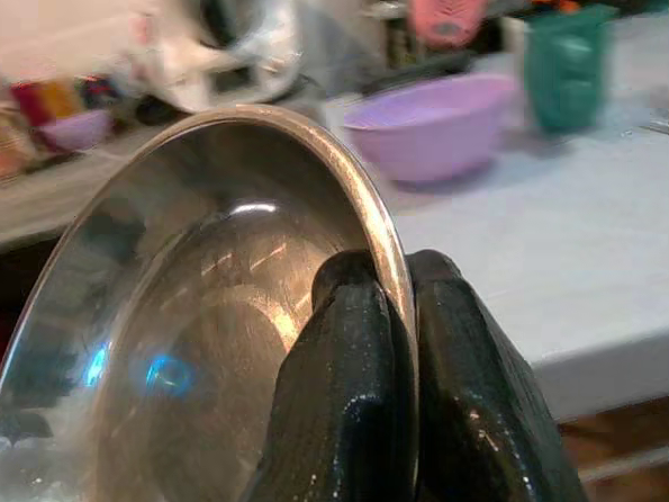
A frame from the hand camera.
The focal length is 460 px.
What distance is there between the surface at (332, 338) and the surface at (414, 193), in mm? approx 333 millimeters
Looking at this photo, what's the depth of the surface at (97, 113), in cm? 102.1 centimeters or so.
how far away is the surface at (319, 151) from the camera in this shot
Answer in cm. About 10.1 centimeters.
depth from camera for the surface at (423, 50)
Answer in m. I'd say 0.799 meters.
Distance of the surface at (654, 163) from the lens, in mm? I'd estimate 333 millimeters.
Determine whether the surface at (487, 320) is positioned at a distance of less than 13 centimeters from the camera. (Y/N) Y
